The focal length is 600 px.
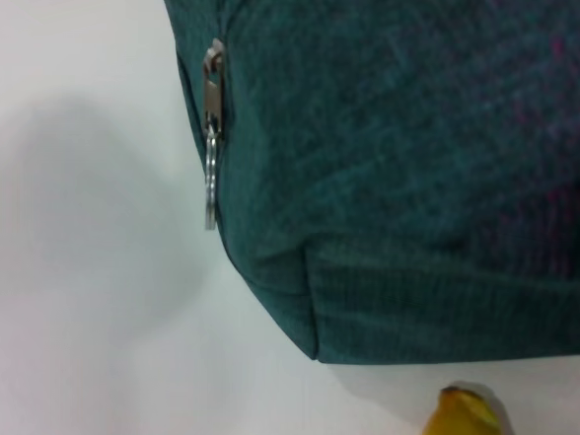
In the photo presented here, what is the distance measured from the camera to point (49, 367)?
0.26 meters

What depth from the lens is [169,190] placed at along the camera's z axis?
0.27 meters

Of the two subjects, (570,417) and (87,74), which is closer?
(570,417)

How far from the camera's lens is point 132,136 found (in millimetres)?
286

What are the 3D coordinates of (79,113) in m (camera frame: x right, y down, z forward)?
(-0.103, -0.051, 0.297)

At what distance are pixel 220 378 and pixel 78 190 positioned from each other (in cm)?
11.2

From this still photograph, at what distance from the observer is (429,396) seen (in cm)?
22.4

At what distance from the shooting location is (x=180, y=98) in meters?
0.29

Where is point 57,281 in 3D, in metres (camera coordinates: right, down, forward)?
(-0.102, 0.028, 0.268)

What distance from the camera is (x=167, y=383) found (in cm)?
24.4

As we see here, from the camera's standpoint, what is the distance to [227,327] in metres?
0.25

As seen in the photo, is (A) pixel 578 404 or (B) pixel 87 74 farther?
(B) pixel 87 74

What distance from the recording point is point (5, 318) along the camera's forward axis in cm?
26.7

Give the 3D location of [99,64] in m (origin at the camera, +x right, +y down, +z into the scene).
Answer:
(-0.096, -0.077, 0.306)

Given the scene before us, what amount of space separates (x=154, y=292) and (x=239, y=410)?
0.204ft

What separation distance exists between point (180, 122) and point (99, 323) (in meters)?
0.10

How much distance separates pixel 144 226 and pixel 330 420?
0.382 ft

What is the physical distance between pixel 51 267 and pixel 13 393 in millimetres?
54

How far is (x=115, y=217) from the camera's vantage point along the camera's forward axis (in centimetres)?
27.3

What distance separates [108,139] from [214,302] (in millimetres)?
98
